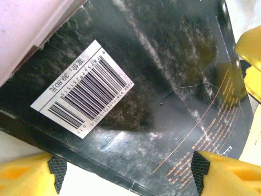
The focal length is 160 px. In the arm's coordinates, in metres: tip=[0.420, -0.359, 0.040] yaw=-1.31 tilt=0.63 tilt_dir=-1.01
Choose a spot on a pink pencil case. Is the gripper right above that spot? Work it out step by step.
Pink pencil case: at (24, 24)
Spot straight below the gripper: (124, 153)
Gap right in the image ≈ -0.041 m
Gap up in the image ≈ 0.070 m
Image right, in the arm's axes = (cos(yaw), sin(yaw)) = (cos(-1.31), sin(-1.31)) = (0.258, -0.966)
Image up, in the arm's axes = (-sin(yaw), cos(yaw)) = (0.966, 0.258)
Move = gap right × image right + gap up × image up = -0.041 × (0.258, -0.966) + 0.070 × (0.966, 0.258) = (0.057, 0.058) m
New position = tip + move = (0.420, -0.359) + (0.057, 0.058) = (0.477, -0.301) m
Length of the move = √(0.057² + 0.058²) = 0.081 m
Lined up (within 0.02 m)? 0.081 ≥ 0.02, so no
